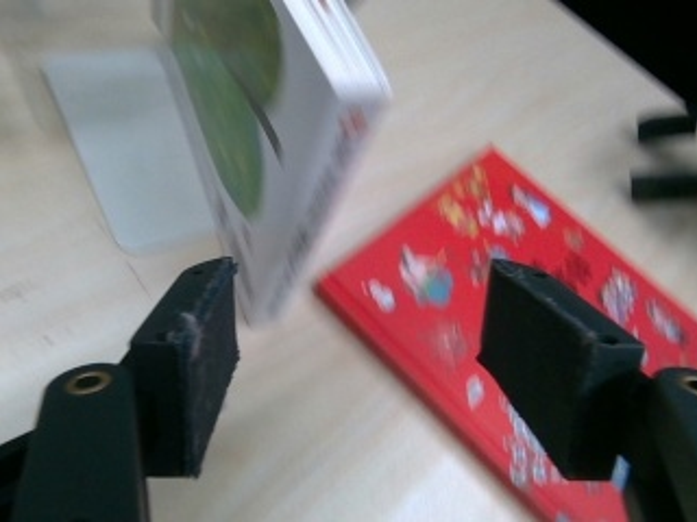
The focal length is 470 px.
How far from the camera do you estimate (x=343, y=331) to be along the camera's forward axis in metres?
0.222

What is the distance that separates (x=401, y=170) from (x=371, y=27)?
15.8cm

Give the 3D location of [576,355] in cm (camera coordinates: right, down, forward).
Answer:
(3.5, 1.5, 7.4)

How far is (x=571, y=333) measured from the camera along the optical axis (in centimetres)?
7.6

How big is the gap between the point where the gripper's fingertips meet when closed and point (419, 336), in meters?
0.116

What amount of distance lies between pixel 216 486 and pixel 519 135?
317 mm

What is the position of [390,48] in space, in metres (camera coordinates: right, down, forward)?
(0.033, -0.166, 0.372)

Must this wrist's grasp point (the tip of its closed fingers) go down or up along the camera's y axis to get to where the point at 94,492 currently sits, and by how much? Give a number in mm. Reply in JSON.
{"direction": "down", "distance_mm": 16}

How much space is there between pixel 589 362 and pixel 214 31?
0.177 meters

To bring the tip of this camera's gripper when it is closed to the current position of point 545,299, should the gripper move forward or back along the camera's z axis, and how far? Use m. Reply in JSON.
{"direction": "back", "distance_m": 0.030}

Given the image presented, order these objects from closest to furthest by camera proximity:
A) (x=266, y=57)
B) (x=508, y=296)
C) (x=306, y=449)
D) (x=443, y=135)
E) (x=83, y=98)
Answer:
(x=508, y=296) → (x=266, y=57) → (x=306, y=449) → (x=83, y=98) → (x=443, y=135)

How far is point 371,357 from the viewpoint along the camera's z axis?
0.219 meters

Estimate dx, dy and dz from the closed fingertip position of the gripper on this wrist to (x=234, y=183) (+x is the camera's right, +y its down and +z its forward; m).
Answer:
(-0.050, -0.039, 0.078)

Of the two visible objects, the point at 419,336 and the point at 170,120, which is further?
the point at 170,120

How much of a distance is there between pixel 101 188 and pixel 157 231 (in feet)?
0.116

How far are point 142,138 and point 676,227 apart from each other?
374 millimetres

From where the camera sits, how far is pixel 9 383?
0.163 meters

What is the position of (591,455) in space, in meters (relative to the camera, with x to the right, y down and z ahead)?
(0.038, 0.031, 0.077)

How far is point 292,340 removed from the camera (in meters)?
0.211

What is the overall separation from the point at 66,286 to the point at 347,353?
0.407ft

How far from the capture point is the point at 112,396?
0.198 feet

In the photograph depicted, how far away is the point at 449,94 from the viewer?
0.365 meters

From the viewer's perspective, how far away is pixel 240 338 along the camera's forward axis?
0.666ft

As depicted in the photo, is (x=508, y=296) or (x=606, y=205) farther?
(x=606, y=205)

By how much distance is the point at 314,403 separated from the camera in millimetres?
199

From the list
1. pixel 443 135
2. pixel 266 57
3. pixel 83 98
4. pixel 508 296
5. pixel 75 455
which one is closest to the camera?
pixel 75 455

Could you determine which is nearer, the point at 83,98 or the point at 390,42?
the point at 83,98
